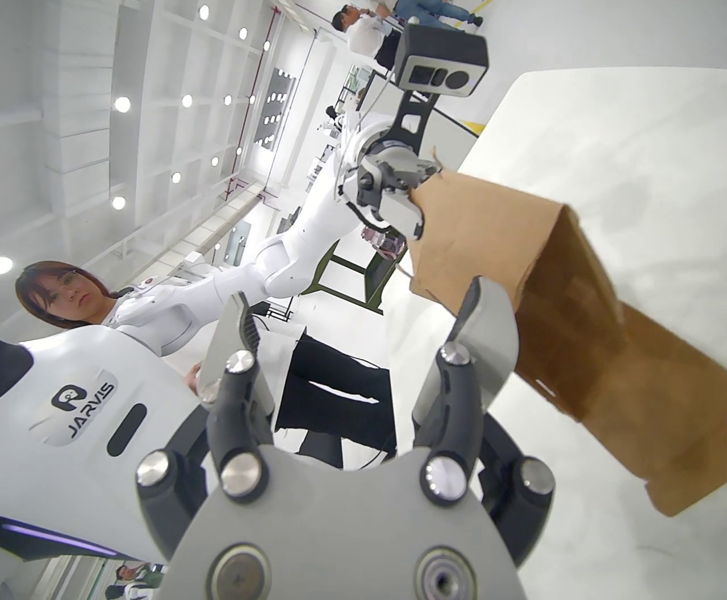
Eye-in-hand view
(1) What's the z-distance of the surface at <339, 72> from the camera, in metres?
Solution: 5.193 meters
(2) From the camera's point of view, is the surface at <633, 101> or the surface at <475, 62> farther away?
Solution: the surface at <633, 101>
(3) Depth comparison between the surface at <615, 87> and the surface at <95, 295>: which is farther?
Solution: the surface at <95, 295>
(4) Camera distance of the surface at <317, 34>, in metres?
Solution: 5.167 meters
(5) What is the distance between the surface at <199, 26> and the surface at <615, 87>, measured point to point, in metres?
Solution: 5.884 meters
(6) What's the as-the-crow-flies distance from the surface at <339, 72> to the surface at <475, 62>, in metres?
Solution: 6.387 meters
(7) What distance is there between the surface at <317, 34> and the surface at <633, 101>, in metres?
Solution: 6.893 meters
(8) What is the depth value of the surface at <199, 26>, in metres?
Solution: 3.912 meters
